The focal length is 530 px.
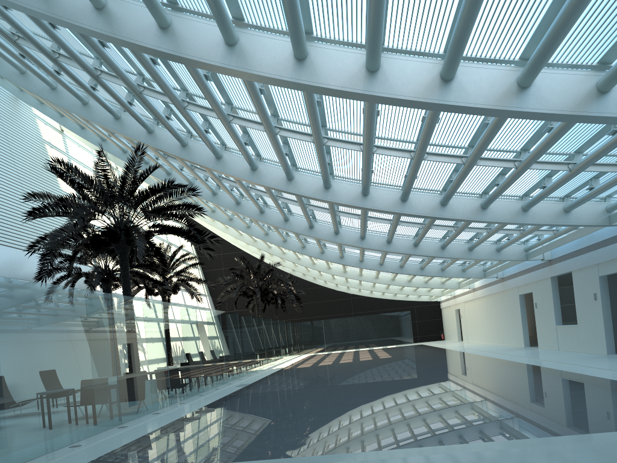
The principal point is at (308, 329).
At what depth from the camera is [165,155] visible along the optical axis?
16.6 metres

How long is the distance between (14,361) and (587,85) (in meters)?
8.44

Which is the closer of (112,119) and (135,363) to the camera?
(135,363)

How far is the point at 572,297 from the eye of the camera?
20071 mm

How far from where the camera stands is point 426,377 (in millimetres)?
14210

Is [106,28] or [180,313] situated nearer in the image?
[106,28]

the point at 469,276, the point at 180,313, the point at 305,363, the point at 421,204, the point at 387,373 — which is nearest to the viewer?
the point at 421,204

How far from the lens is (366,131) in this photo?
884 cm

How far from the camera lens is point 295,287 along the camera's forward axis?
4419 cm

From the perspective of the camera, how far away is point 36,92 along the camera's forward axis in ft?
45.0

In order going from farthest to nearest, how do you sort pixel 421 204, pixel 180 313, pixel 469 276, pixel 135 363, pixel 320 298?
pixel 320 298, pixel 469 276, pixel 180 313, pixel 421 204, pixel 135 363

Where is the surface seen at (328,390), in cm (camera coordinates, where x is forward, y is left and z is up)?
(1352, -50, -157)

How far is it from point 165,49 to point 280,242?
18.4 meters

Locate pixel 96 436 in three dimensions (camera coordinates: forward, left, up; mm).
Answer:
(9317, 3767, -1894)

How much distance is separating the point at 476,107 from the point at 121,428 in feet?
26.6

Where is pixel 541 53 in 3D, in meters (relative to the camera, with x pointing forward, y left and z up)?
(5.83, -2.59, 3.05)

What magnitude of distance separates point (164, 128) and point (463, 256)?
35.4ft

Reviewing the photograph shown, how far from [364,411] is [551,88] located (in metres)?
5.62

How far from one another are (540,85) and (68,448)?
27.9 ft

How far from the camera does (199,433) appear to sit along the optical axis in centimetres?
871

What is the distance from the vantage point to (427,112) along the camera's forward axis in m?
8.30

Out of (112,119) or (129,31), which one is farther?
(112,119)

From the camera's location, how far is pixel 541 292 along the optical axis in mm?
19729
